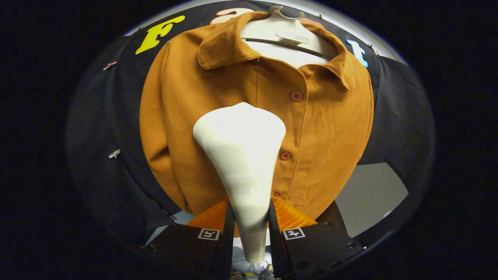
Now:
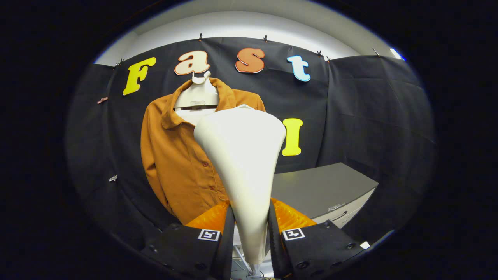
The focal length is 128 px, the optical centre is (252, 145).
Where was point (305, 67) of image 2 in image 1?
[362, 53]
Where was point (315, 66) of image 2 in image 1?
[370, 56]
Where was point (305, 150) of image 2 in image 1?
hidden
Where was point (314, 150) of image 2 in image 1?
hidden
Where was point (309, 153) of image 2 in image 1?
hidden
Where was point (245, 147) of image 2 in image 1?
moved
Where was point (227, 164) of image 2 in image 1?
moved
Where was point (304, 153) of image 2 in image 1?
hidden
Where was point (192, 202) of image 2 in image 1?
hidden
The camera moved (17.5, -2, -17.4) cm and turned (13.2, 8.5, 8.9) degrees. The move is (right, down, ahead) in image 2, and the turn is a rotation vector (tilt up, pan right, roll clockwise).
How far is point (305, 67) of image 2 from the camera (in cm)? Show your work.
In image 1: (362, 53)
Lens distortion: too large to triangulate
Depth ≈ 82.5 cm
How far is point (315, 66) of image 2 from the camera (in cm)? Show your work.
In image 1: (370, 56)
Lens distortion: too large to triangulate
Depth ≈ 84.5 cm
